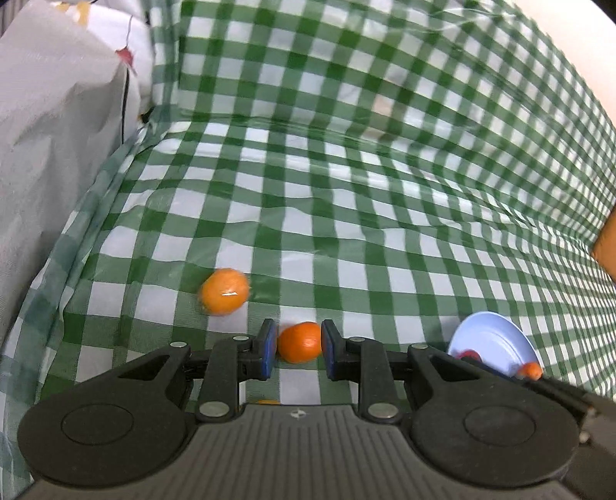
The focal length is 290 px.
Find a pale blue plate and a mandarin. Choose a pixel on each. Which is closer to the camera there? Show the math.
Pale blue plate: at (488, 339), depth: about 28.8 cm
Mandarin: at (299, 342), depth: about 20.7 cm
Compare the depths: 20.7 < 28.8
Closer to the camera: mandarin
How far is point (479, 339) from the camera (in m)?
0.283
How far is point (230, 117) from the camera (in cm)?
40.0
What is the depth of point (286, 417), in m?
0.058
